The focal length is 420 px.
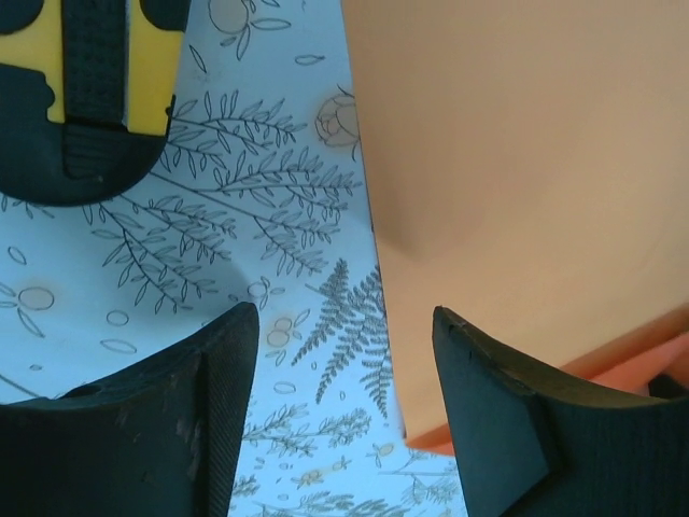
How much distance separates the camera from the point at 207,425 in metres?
0.10

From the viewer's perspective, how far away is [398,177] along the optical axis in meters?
0.15

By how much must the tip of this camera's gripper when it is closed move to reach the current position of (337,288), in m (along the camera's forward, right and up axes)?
(0.014, -0.002, 0.008)

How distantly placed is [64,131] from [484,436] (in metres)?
0.11

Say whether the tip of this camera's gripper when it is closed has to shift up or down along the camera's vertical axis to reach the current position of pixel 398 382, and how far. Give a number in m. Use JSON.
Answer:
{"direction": "down", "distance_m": 0.041}

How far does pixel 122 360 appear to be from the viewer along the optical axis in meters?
0.14

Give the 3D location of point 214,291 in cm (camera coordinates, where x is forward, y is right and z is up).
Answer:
(14.4, -4.3, -1.1)

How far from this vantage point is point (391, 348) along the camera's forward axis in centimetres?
19.0

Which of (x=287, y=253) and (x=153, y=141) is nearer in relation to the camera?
(x=153, y=141)

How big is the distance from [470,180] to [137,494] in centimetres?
14.5

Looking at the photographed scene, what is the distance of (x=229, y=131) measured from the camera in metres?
0.12

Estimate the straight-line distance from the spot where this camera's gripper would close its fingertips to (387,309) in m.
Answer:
0.04

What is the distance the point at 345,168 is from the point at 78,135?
3.04 inches

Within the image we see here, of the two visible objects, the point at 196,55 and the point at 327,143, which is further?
the point at 327,143

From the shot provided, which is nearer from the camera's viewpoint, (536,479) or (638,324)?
(536,479)

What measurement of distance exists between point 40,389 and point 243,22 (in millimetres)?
130

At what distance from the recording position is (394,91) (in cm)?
13.5

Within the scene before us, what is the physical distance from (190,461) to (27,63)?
87 millimetres

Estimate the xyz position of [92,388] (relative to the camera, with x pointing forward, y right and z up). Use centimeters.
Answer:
(7.7, -4.6, -2.4)

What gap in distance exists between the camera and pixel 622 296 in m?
0.24

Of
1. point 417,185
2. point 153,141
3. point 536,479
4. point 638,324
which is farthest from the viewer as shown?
point 638,324

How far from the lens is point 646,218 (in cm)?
21.7

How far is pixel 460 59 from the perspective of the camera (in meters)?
0.14

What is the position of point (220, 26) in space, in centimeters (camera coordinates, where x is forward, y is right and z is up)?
(10.9, -3.1, 6.1)

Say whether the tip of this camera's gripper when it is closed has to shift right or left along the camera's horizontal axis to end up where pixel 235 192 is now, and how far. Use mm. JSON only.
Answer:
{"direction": "left", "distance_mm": 34}

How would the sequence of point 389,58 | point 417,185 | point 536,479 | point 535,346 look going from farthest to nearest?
point 535,346 > point 417,185 > point 389,58 > point 536,479

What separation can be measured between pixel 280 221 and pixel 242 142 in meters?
0.03
